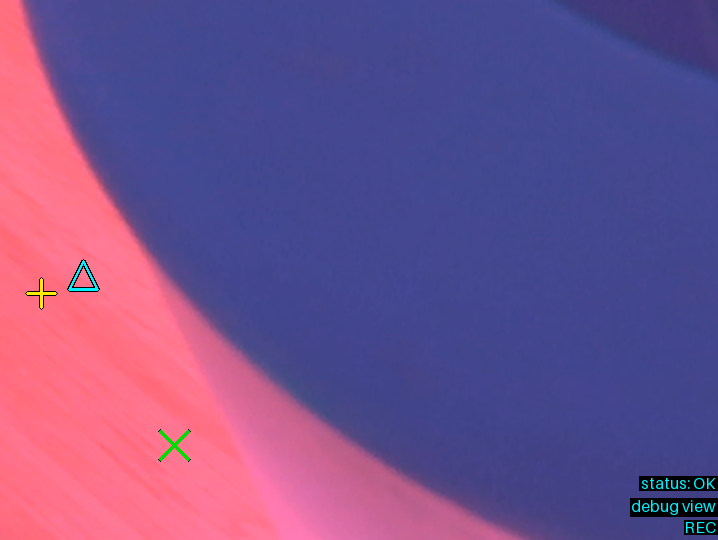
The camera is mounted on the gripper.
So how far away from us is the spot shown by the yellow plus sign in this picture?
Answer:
380 millimetres
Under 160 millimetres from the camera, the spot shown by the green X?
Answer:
no
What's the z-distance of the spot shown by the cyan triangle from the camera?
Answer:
380 millimetres
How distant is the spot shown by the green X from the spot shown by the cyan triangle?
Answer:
45 millimetres
